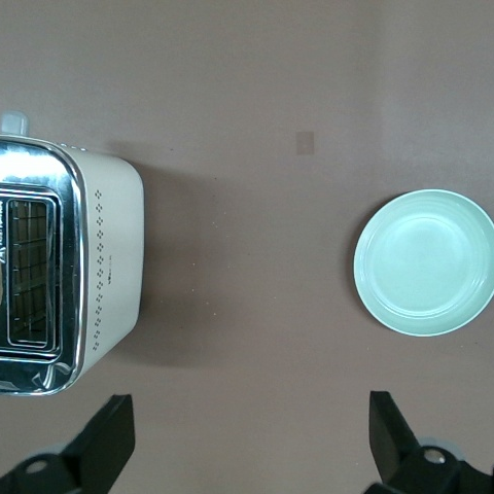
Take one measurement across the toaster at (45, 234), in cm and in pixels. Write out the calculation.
True span ≈ 24.2 cm
Opposite edges: (45, 141), (45, 394)
Span in pixels = 394 - 141 = 253 px
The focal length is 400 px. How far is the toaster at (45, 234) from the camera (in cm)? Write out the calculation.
Distance from the camera = focal length · true span / span in pixels = 400 · 24.2 / 253 = 38.3 cm
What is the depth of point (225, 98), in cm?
51.9
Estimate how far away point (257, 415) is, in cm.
58.4
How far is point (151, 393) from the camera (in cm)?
57.9
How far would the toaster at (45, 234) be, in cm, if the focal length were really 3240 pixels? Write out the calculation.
Distance from the camera = focal length · true span / span in pixels = 3240 · 24.2 / 253 = 309.9 cm
